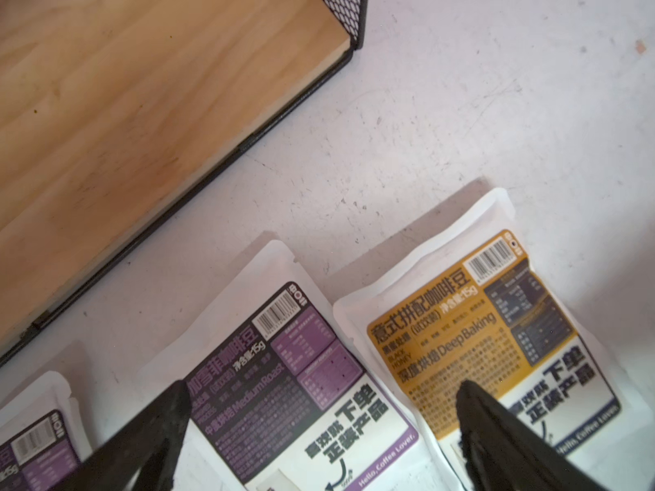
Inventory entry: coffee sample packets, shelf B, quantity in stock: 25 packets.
How far does the orange bag at (x=492, y=331) lie from the point of view of this shot? Answer in metres. Format: JSON
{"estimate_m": 0.129}
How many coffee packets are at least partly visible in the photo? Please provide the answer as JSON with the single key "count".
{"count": 3}
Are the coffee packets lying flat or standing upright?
Lying flat
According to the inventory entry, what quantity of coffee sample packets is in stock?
25 packets
Now find how far the orange bag at (x=492, y=331) is from the point at (x=585, y=28). Answer in metres. Format: JSON
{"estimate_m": 0.149}
How far are the point at (x=232, y=232) and the point at (x=481, y=318) from each other? Answer in metres. Format: JSON
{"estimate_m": 0.128}
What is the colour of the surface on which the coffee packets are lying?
The surface is white.
